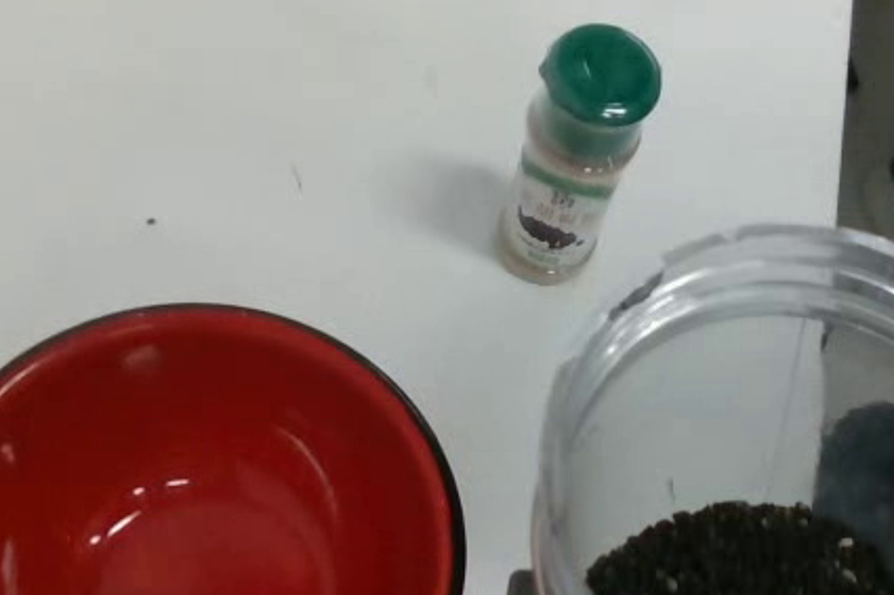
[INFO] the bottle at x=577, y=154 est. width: 3.3 cm
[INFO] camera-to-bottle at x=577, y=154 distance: 40.6 cm
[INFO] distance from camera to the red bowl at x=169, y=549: 41.6 cm
